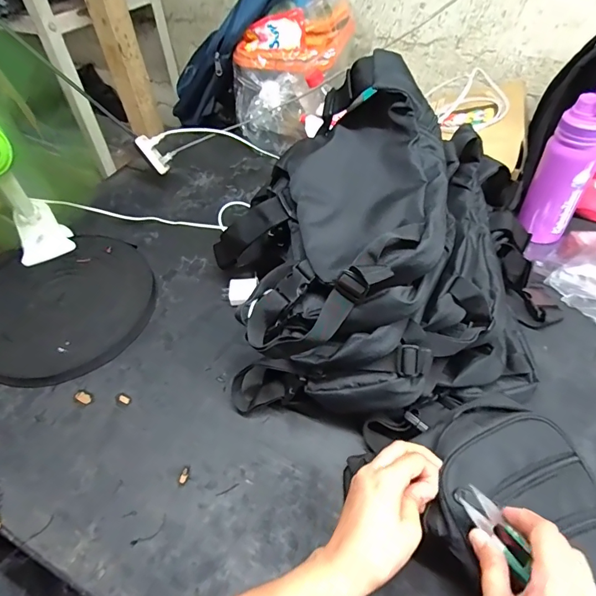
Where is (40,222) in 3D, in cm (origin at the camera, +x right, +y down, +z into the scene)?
(-46.0, -13.5, 73.7)

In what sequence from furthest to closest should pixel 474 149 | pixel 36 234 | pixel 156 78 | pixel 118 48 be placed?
pixel 156 78 → pixel 118 48 → pixel 36 234 → pixel 474 149

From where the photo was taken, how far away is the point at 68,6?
107.7 cm

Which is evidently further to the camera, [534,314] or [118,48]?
[118,48]

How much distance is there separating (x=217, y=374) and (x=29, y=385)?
0.258 meters

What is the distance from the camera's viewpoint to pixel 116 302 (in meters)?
0.649

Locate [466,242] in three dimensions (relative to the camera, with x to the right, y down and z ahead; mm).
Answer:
(210, -69, 512)

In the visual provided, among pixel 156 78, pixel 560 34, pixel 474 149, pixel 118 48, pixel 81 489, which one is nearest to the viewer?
pixel 81 489

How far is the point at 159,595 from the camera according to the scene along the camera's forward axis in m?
0.405

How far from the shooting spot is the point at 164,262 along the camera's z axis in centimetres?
74.2

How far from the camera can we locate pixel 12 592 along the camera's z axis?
601mm

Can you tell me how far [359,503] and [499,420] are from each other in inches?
6.99

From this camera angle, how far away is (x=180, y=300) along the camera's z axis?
67.8cm

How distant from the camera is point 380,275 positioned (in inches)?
15.18

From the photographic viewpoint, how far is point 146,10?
1260mm

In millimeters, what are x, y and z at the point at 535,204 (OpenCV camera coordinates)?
(407, -160, 704)

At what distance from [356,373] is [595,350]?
15.01 inches

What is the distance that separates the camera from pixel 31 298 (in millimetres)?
647

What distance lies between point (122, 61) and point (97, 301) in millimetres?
736

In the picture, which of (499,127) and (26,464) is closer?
(26,464)

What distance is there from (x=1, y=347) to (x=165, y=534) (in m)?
0.380

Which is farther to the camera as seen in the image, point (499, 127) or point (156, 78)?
point (156, 78)

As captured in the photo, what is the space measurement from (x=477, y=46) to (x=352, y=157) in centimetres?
76.4
